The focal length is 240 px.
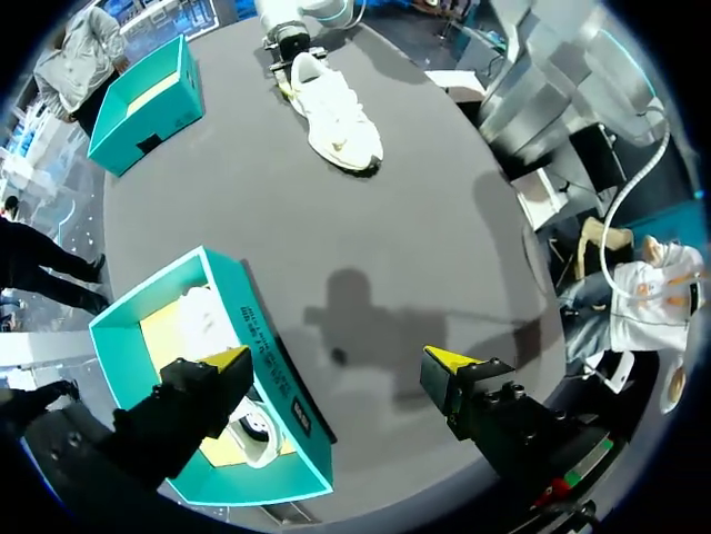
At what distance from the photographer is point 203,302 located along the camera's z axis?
0.984 ft

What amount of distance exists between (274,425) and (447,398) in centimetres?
29.4

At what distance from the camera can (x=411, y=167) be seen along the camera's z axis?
428mm

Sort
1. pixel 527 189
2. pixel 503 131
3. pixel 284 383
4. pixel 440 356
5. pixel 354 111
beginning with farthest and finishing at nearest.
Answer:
1. pixel 527 189
2. pixel 503 131
3. pixel 354 111
4. pixel 284 383
5. pixel 440 356

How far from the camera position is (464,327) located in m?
0.396

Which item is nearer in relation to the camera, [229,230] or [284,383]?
[284,383]

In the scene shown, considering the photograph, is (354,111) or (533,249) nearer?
(354,111)

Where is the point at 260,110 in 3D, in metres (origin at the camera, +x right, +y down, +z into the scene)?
(-0.198, -0.351, 0.420)

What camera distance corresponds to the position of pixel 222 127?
40.8cm

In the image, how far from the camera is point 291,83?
1.254ft

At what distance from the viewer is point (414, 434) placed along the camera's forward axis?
36.2cm

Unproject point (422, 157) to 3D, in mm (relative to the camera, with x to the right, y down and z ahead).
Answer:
(155, -226, 434)

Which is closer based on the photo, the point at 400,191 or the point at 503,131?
the point at 400,191

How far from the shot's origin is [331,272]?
0.389 m

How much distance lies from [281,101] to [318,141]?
0.583 feet

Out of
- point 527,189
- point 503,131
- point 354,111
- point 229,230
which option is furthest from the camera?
point 527,189

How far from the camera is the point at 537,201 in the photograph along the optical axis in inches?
27.93

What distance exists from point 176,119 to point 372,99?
0.471 m

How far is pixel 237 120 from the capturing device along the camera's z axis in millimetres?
413

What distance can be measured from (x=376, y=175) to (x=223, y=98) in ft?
1.458

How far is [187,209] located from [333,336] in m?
0.374

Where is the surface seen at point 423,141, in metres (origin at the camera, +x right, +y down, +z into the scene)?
(0.164, -0.269, 0.440)

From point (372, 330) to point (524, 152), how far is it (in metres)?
0.884
